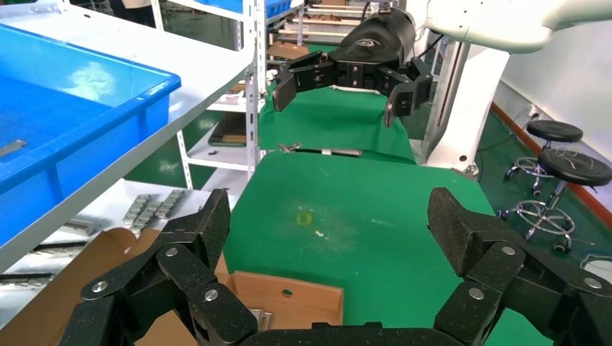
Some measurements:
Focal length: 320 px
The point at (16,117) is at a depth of 14.6 inches.
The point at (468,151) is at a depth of 71.4 inches.
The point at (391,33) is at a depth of 13.3 inches.
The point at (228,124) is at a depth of 77.0 inches.
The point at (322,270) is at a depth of 22.3 inches.
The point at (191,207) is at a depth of 34.0 inches.
